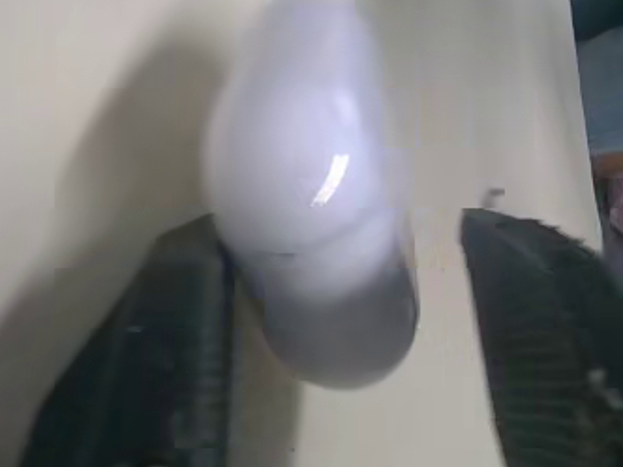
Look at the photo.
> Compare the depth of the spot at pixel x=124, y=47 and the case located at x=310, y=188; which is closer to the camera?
case located at x=310, y=188
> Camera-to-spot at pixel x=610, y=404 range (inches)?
2.5
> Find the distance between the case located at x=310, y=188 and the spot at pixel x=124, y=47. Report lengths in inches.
1.7
